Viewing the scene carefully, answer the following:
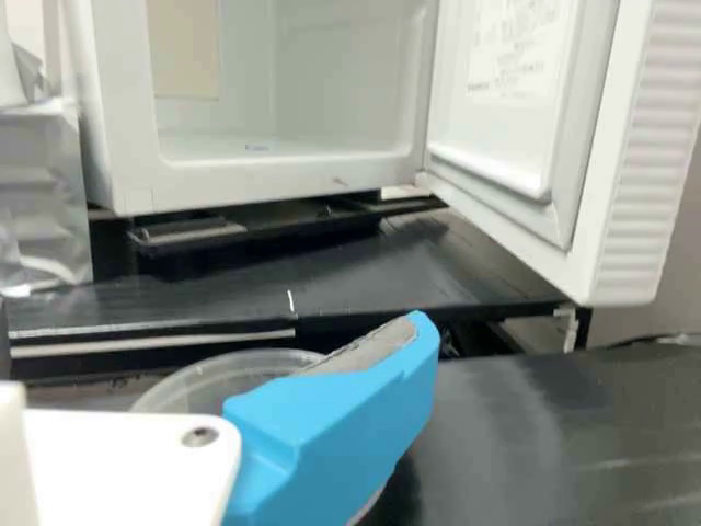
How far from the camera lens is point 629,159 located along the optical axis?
0.202 m

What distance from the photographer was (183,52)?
617 millimetres

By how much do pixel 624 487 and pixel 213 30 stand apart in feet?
2.168

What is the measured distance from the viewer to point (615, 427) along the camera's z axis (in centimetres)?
19.0

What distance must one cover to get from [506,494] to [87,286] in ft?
0.961

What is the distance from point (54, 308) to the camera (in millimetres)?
296

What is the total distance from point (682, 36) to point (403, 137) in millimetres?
348

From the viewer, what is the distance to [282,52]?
0.663 metres

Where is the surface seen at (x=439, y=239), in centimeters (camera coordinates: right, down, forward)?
(8.0, -2.2, 44.9)

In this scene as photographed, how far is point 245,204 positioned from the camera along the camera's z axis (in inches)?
16.61

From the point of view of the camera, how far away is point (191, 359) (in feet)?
0.935

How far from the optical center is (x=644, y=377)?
22.3 centimetres

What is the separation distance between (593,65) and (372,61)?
0.368m

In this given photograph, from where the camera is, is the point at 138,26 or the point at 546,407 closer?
the point at 546,407

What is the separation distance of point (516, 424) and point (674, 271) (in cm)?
21.6

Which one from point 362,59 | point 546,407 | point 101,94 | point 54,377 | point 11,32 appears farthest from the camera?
point 362,59

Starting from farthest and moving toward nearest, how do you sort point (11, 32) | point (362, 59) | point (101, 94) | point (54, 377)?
point (362, 59) → point (11, 32) → point (101, 94) → point (54, 377)

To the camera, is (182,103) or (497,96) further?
(182,103)

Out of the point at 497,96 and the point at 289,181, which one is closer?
the point at 497,96

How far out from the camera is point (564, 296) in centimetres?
32.3

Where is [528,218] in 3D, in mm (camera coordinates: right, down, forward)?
(98, -25, 271)

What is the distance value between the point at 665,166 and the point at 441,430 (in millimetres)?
146

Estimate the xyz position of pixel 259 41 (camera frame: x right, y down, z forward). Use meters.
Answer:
(-0.132, -0.304, 0.660)
